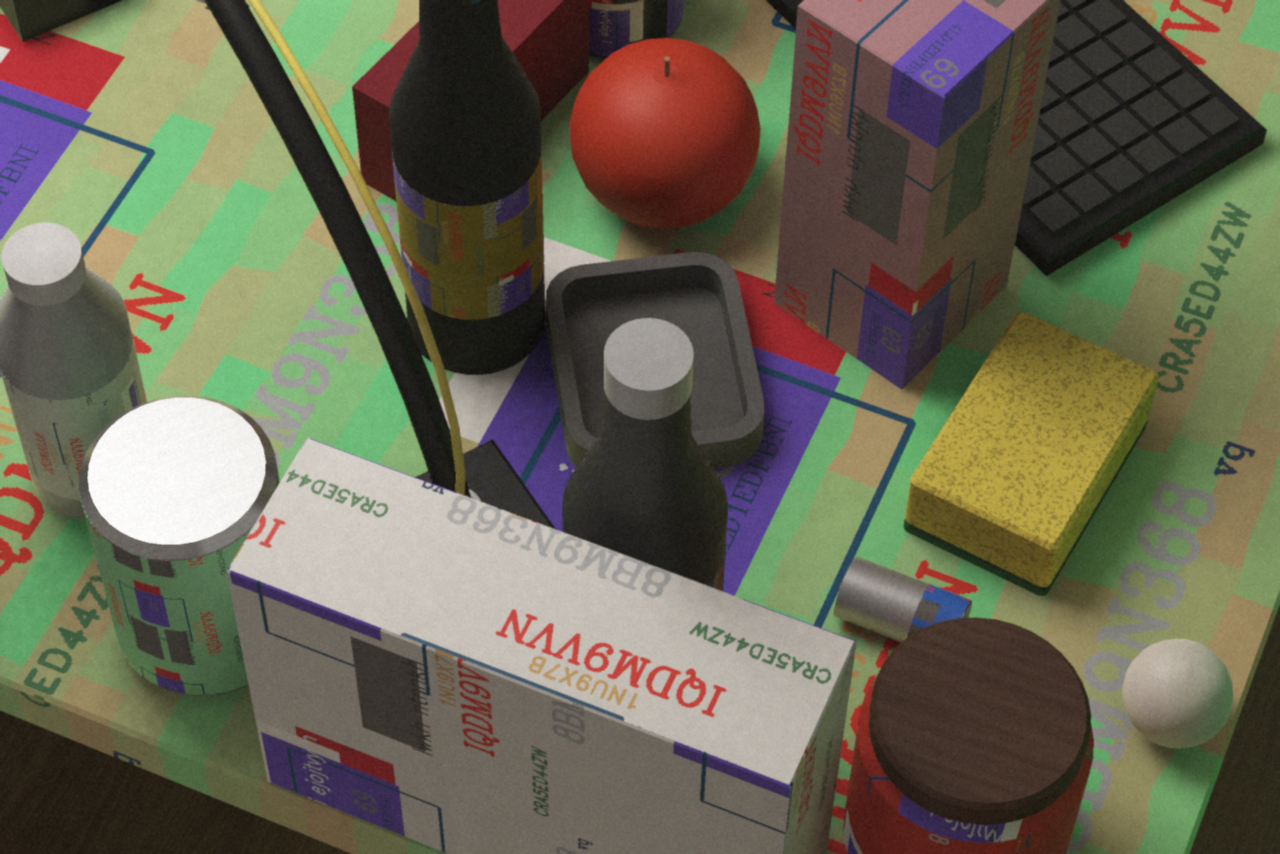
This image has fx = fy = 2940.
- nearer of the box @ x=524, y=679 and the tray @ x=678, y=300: The box
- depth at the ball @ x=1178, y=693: 1129 millimeters
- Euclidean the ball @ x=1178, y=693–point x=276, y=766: 348 millimeters
